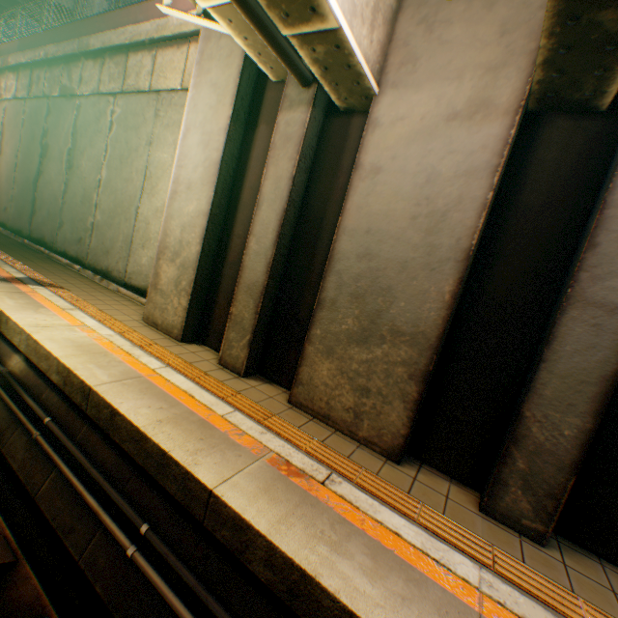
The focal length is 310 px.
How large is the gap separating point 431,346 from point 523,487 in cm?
157

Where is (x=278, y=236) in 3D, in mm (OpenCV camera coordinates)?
(-441, -1058, 4484)

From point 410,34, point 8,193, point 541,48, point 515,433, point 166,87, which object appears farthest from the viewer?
point 8,193

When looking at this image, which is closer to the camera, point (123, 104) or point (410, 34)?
point (410, 34)

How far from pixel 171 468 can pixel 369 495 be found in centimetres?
186

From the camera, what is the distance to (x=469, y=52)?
3.29 metres

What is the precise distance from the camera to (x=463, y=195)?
330cm

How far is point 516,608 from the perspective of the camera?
221cm

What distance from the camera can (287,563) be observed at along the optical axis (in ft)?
7.10

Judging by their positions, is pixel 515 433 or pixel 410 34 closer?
pixel 515 433

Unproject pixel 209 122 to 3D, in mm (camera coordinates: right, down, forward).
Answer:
(-1692, -3163, 5230)

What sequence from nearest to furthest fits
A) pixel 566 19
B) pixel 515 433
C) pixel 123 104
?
pixel 566 19 < pixel 515 433 < pixel 123 104

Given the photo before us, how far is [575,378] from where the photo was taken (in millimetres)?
2818

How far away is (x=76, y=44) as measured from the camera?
8836mm

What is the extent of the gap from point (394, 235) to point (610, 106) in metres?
2.30

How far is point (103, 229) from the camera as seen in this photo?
8375 mm

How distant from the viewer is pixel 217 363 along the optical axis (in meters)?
5.06

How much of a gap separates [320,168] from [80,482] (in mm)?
4807

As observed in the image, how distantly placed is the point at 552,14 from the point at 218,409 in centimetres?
462

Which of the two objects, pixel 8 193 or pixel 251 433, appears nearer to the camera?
pixel 251 433

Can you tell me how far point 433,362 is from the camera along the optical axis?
344 cm

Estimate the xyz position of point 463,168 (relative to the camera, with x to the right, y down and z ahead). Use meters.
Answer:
(1.65, -1.51, 3.31)

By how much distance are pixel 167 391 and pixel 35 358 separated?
2.07 m
